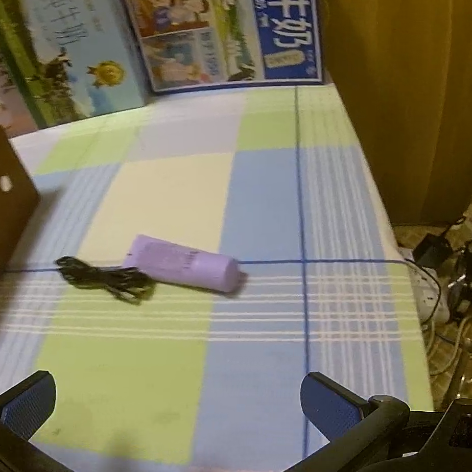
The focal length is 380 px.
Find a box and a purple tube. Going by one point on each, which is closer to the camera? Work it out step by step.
Box: at (61, 30), depth ~ 45.6 cm
Purple tube: at (169, 263), depth ~ 32.1 cm
Depths: 32.1 < 45.6
Closer: purple tube
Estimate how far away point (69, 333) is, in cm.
32.4
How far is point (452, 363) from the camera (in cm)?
50.5
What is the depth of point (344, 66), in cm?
55.4
